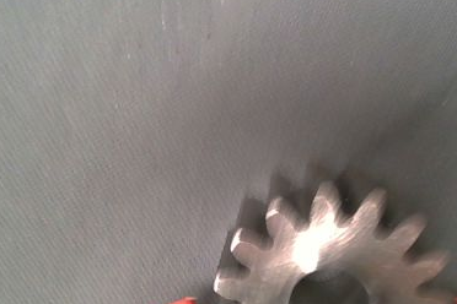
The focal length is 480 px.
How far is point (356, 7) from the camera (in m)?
0.093
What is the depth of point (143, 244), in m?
0.106
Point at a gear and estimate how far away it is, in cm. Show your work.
Pixel: (327, 242)
Opposite edges: (228, 300), (424, 282)
Size in pixels = sqrt((424 - 228)^2 + (300 - 282)^2) = 197 px
Physical size ≈ 3.6 cm
Distance = focal length * physical size / size in pixels = 480 * 3.6 / 197 = 8.8 cm
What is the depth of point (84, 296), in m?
0.110
